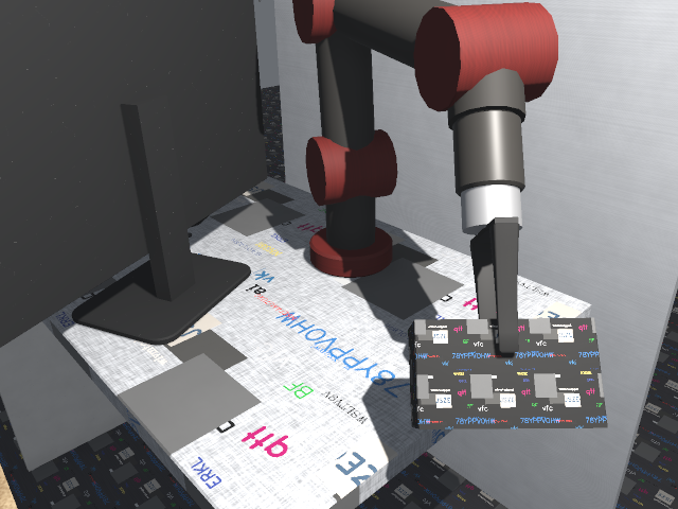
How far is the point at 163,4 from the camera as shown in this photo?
736mm

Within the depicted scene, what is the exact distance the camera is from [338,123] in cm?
81.0

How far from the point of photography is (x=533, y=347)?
1.716ft

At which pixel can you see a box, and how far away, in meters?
(505,382), 0.516 meters

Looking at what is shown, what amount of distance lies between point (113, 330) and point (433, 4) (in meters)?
0.55

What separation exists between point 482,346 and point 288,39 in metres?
1.29

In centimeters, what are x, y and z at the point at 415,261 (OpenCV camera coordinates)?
(12.1, 1.1, 92.4)

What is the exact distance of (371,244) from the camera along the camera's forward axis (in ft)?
2.95

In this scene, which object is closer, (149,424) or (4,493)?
(4,493)

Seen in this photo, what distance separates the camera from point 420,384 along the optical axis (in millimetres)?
517

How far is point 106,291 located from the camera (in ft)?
2.75

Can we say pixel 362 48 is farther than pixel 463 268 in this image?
No

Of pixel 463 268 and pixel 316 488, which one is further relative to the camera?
pixel 463 268

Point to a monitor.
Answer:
(121, 157)

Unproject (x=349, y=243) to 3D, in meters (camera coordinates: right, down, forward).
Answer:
(0.015, -0.017, 0.880)

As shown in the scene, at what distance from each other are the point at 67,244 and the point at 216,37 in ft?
1.24

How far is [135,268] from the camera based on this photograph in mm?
920

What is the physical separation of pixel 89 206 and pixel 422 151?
0.86m

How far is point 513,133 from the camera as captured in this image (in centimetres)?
55.8
